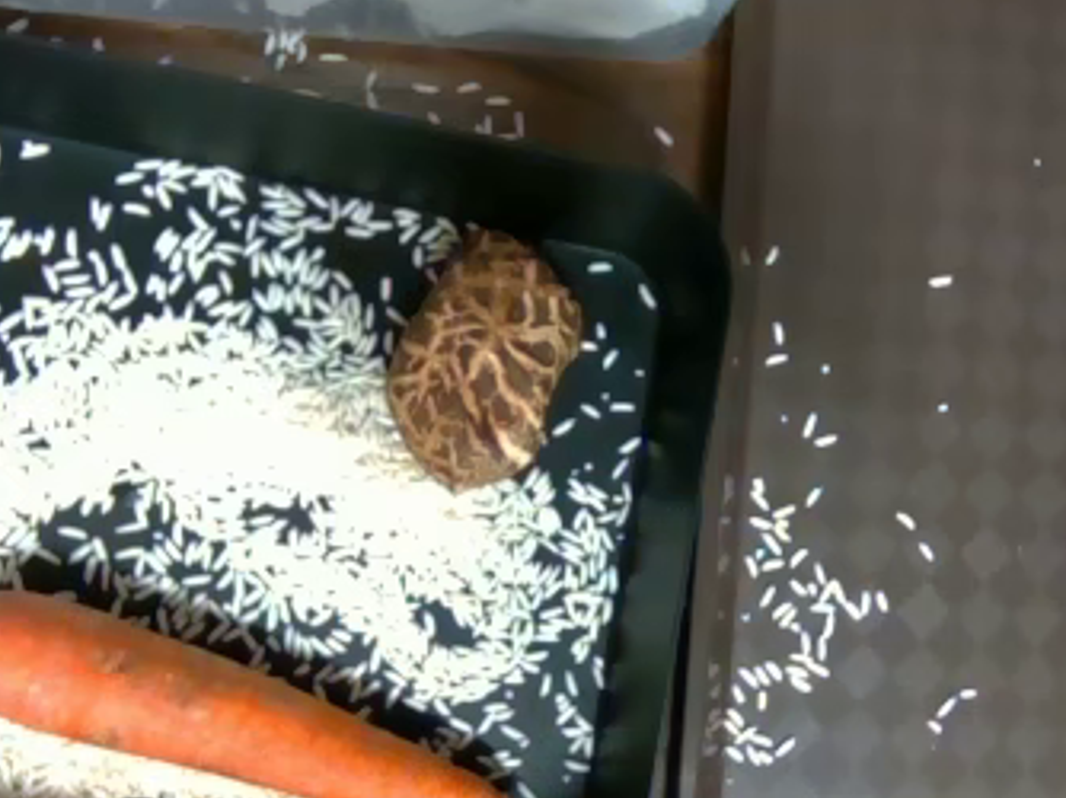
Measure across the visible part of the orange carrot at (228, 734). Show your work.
Real size: about 2.3 cm
Edge pixels: (217, 769), (249, 672)
Size in pixels = sqrt((249 - 217)^2 + (769 - 672)^2) = 102 px
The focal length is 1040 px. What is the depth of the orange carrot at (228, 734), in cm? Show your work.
Depth = focal length * real size / size in pixels = 1040 * 2.3 / 102 = 23.5 cm
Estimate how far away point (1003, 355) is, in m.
0.302
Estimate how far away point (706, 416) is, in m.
0.263
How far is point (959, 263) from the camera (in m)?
0.300
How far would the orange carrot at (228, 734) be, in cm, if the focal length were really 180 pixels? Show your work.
Depth = focal length * real size / size in pixels = 180 * 2.3 / 102 = 4.1 cm
